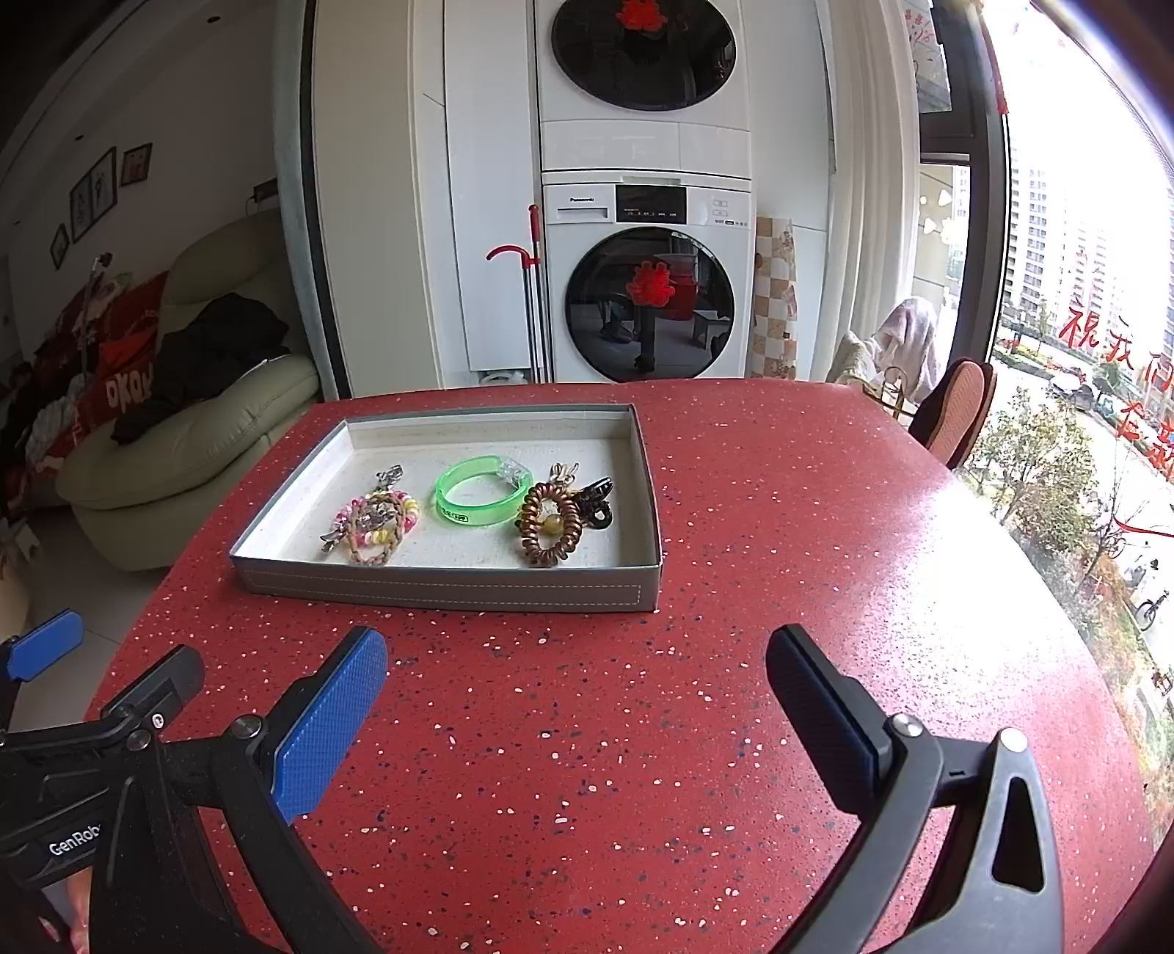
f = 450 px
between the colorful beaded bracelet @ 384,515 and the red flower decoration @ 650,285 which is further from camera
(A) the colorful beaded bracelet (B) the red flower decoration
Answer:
B
